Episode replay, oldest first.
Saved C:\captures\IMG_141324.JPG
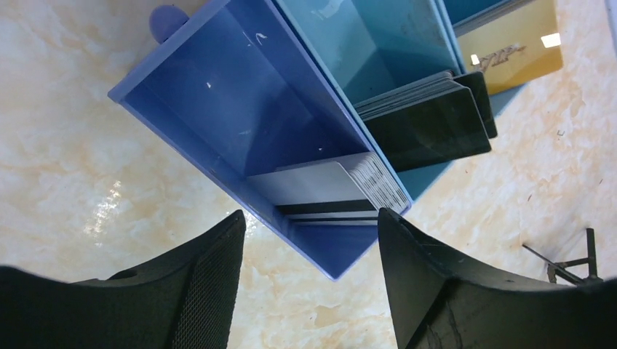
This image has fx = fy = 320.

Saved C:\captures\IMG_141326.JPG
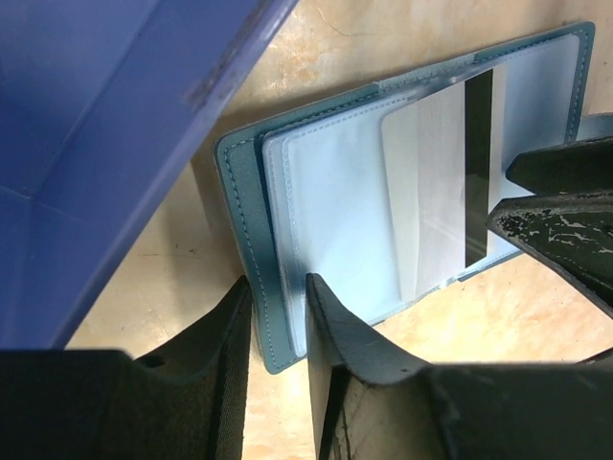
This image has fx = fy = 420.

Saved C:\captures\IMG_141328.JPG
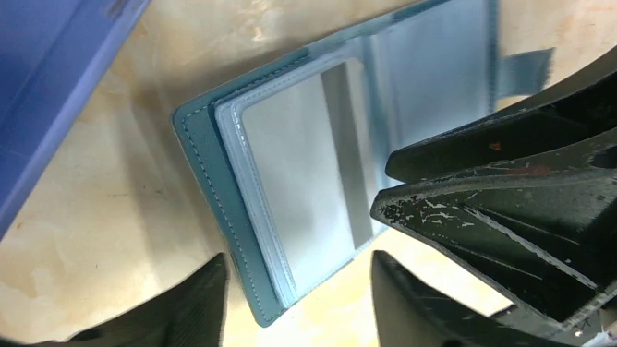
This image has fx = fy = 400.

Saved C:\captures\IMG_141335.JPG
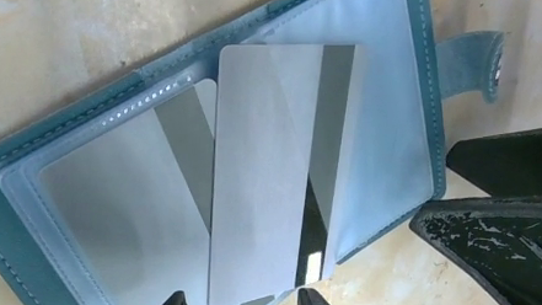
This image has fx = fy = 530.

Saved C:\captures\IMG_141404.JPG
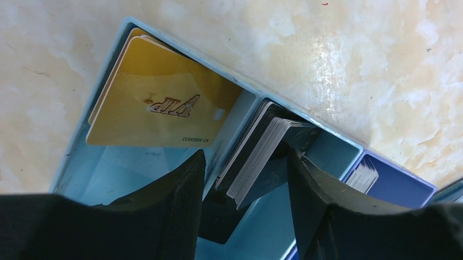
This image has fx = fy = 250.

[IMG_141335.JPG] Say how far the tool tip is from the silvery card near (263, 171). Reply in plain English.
The silvery card near (263, 171) is 4.4 centimetres away.
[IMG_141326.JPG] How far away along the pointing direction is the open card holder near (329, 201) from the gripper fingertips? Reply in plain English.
1.4 centimetres.
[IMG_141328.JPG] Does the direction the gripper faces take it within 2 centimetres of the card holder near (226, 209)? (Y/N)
N.
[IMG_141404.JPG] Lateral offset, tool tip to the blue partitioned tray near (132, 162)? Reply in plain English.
9.5 centimetres to the left or so.
